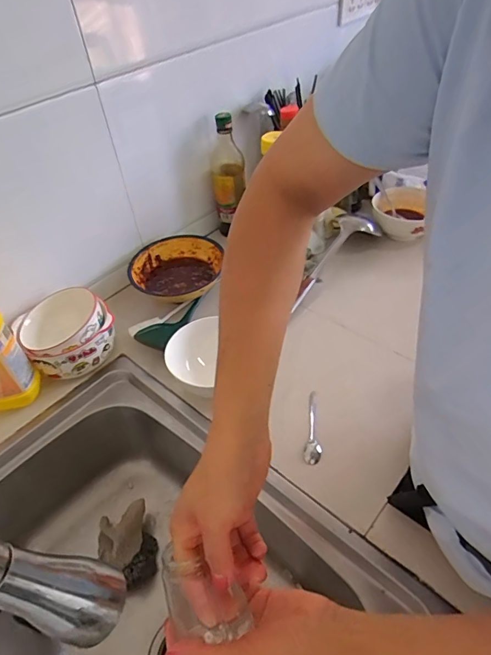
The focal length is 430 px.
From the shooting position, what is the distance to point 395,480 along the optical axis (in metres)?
0.53

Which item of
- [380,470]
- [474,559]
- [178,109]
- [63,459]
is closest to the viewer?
[474,559]

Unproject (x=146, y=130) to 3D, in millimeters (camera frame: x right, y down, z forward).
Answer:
(-186, -369, 805)

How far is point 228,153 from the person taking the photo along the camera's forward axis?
2.944 feet

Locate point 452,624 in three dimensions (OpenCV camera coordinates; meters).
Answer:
(0.144, 0.206, 0.291)

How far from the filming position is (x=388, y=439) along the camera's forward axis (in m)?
0.57

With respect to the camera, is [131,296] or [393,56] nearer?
[393,56]

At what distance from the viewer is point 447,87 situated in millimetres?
226

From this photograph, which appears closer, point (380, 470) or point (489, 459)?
point (489, 459)

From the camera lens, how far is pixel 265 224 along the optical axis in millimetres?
344

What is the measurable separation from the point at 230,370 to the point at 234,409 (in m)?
0.03

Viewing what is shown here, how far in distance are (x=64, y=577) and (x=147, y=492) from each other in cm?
49.7

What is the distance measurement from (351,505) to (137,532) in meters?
0.32

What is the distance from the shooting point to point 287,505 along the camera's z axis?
0.52 m

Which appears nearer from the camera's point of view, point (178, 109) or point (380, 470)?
point (380, 470)

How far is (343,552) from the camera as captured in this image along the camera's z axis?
1.601ft

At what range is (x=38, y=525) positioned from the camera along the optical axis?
2.136ft

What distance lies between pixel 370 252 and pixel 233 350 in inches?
24.70

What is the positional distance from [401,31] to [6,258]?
30.22 inches

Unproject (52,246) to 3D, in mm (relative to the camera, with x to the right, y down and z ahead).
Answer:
(-394, -166, 869)

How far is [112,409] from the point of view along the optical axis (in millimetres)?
676

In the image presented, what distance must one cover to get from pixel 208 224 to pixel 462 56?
2.610 ft

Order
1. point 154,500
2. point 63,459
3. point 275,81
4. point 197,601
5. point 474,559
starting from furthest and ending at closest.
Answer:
1. point 275,81
2. point 154,500
3. point 63,459
4. point 474,559
5. point 197,601
